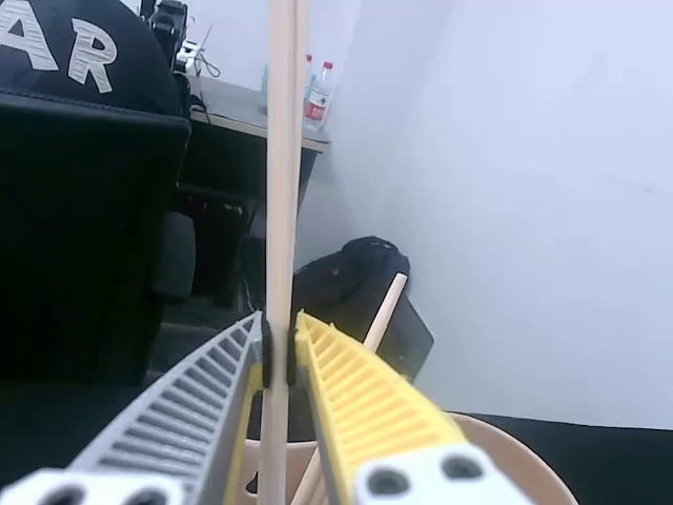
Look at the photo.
[request] Measure the straight-line distance from the spot at <255, 115> to the spot at <589, 234>. [centimeters] Round it.
[reply] 98
[request] depth of the spot at <209, 17> relative to the spot at <589, 234>, how much more
[centimeters] Round it.
[reply] 70
[request] Can you tell if the spot at <54, 199> is closer to the camera than the spot at <255, 115>? Answer yes or no.
[reply] Yes.
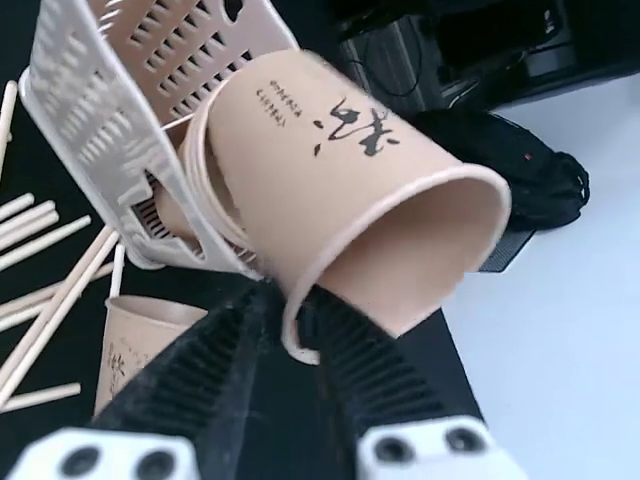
[request] Measure the straight-line distance from the spot at <329, 325> to the spot at <600, 189>. [centimeters] Round it.
[reply] 80
[request] depth of the spot at <600, 189> relative to the spot at <409, 421>, how much more
[centimeters] Round it.
[reply] 67
[request] Can you tell if the spot at <550, 308> is closer to the camera than the spot at <45, 262>? Answer yes or no.
[reply] No.
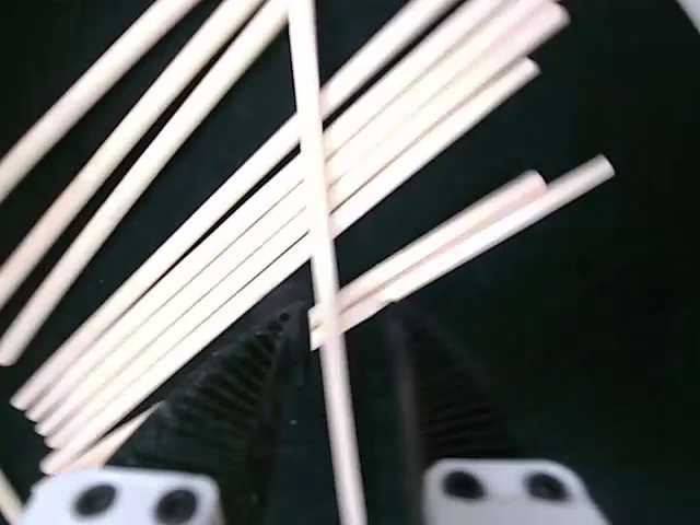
[request] Measure the straight-line distance from the spot at <383, 403> to the crossing chopstick at <318, 218>. [centimeters] Round it.
[reply] 7
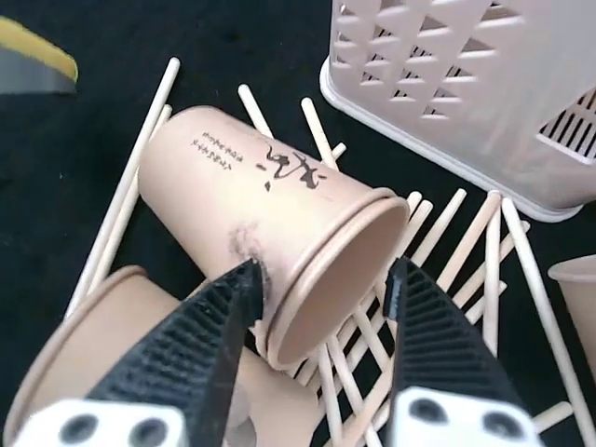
[request] Measure the straight-line distance from the spot at <457, 58> to the spot at <86, 261>. [centimeters] Round it.
[reply] 19
